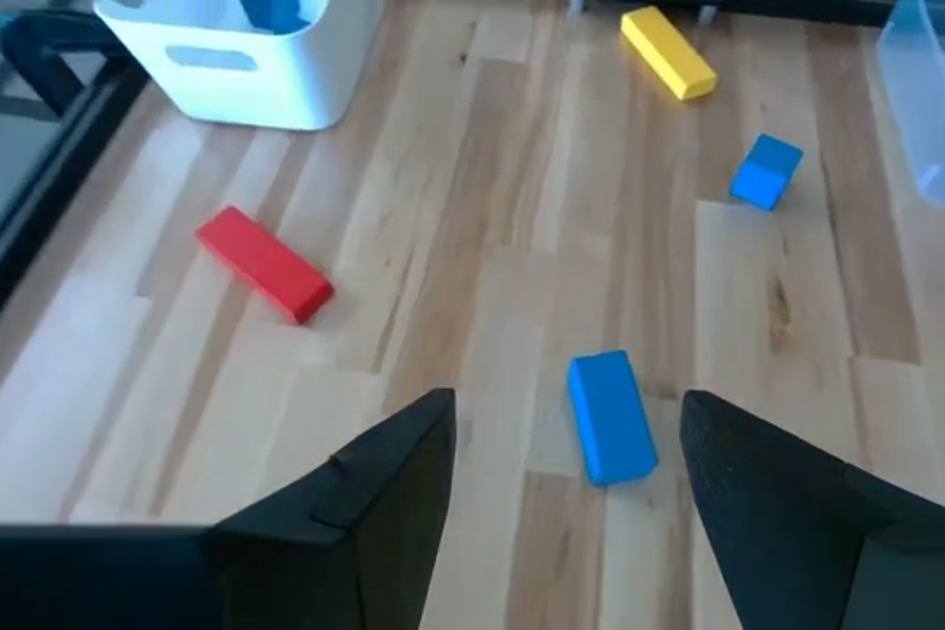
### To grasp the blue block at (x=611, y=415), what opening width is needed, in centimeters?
3.5 centimeters, roughly.

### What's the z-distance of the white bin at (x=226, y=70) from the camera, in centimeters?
About 35.6 centimeters from the camera.

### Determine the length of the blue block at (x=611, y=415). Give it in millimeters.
Roughly 65 millimeters.

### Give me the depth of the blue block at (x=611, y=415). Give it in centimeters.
The camera is 27.9 centimeters from the blue block at (x=611, y=415).

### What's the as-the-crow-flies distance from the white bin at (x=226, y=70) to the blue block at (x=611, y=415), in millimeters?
Just about 319 millimeters.

